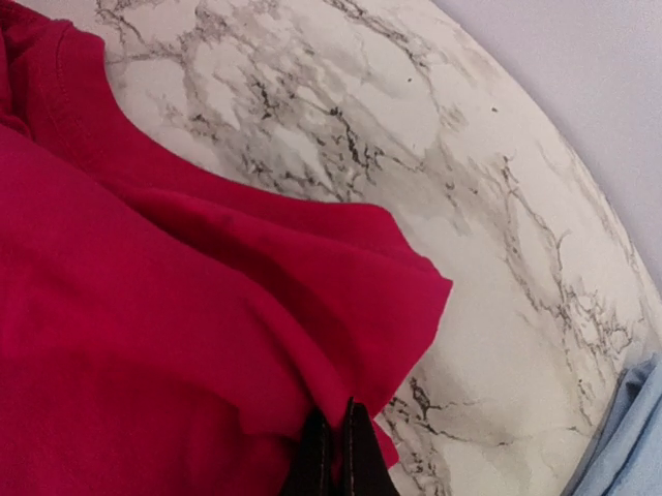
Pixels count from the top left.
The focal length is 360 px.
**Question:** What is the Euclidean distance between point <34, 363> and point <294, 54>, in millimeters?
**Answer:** Around 154 millimeters, point to point.

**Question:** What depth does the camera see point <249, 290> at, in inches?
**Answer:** 3.6 inches or so.

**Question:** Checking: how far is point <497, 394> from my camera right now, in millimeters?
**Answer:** 125 millimeters, roughly.

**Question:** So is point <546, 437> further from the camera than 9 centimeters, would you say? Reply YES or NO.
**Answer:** YES

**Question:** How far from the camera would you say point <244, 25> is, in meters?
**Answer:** 0.143 meters.

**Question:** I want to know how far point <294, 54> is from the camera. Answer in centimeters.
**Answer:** Estimated at 14.5 centimeters.

